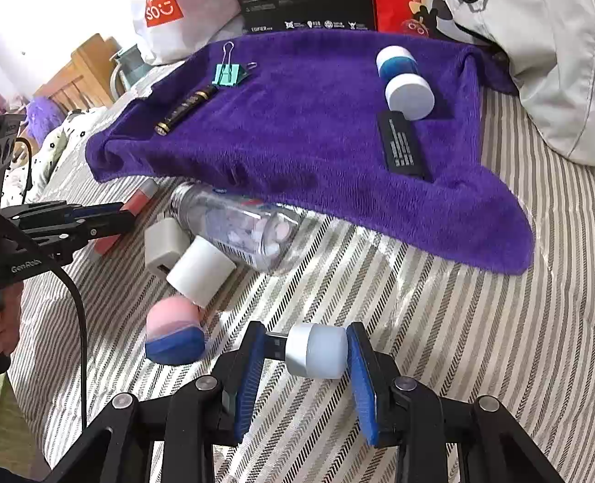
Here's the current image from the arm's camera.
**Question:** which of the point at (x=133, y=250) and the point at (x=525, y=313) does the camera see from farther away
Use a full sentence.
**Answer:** Of the point at (x=133, y=250) and the point at (x=525, y=313), the more distant from the viewpoint is the point at (x=133, y=250).

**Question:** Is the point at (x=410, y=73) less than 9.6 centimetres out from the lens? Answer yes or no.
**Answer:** No.

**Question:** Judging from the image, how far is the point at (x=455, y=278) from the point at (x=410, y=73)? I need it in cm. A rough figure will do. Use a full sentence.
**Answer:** Measured point to point, the point at (x=455, y=278) and the point at (x=410, y=73) are 15 centimetres apart.

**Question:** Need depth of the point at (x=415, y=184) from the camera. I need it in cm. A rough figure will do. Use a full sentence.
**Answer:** The range from the camera to the point at (x=415, y=184) is 12 centimetres.

